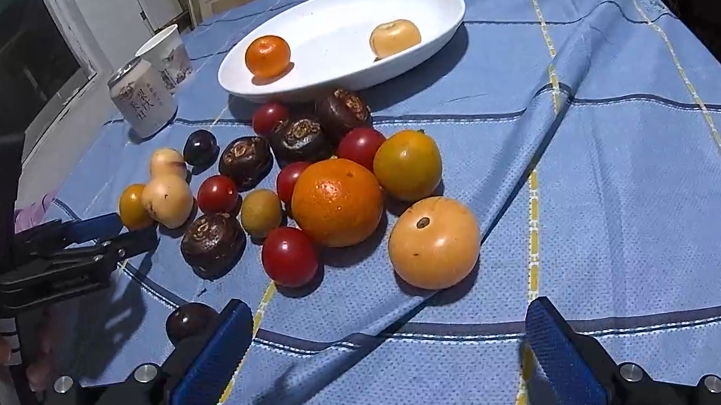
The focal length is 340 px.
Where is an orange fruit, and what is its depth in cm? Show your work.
Pixel: (337, 196)
Edges: (291, 202), (382, 202)
Span in pixels = 382 - 291 = 91 px
Actual span ≈ 4.5 cm
Depth = focal length * actual span / span in pixels = 340 * 4.5 / 91 = 16.8 cm
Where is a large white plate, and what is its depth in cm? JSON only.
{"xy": [328, 31], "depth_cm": 36.1}
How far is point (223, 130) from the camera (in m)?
0.288
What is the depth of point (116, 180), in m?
0.296
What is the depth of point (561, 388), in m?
0.080
